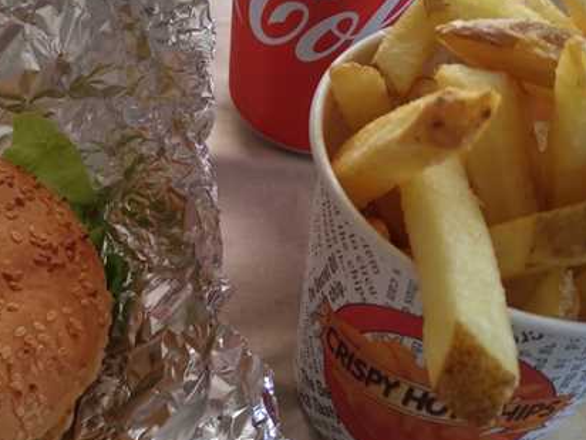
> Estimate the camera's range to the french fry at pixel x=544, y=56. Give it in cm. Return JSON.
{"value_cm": 32}
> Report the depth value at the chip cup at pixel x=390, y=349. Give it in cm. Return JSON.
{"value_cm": 36}
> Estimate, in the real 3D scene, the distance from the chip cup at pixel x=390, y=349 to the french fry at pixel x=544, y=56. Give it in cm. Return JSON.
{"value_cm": 8}
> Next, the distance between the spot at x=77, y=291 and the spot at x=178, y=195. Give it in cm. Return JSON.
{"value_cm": 6}
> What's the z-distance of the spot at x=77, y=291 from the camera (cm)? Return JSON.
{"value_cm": 39}
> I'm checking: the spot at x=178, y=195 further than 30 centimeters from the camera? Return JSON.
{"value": true}
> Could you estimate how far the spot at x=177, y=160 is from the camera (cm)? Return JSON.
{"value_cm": 44}
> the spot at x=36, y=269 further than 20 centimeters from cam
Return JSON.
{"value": true}
